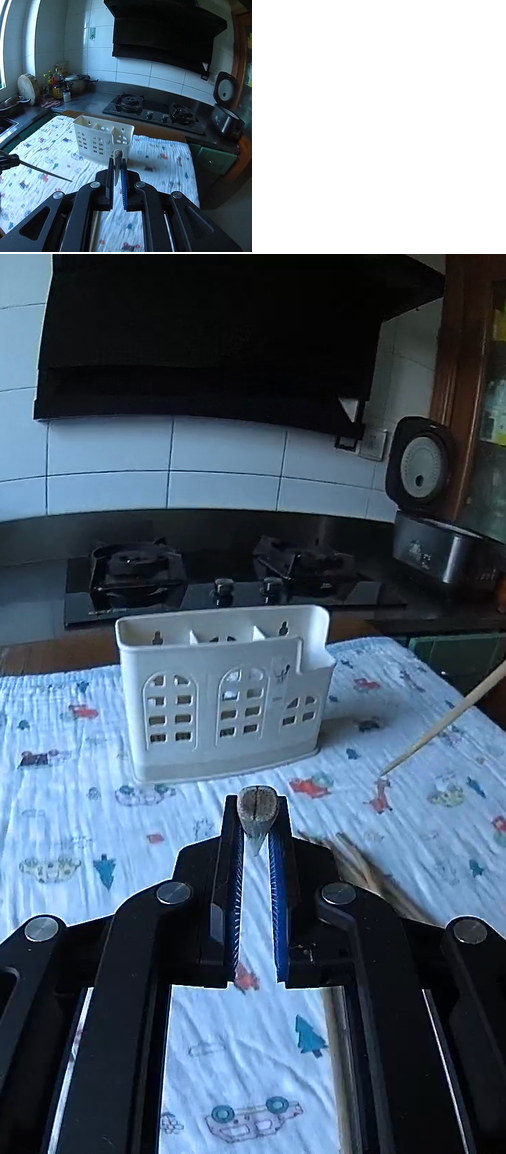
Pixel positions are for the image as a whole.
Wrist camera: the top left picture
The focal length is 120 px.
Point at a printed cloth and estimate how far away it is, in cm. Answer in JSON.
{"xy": [54, 155], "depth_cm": 43.2}
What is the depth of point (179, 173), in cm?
38.8
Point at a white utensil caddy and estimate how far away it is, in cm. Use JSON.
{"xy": [102, 139], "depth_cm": 35.4}
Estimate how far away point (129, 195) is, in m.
0.068
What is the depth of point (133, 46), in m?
0.839
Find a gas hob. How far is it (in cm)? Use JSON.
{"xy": [153, 112], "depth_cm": 85.6}
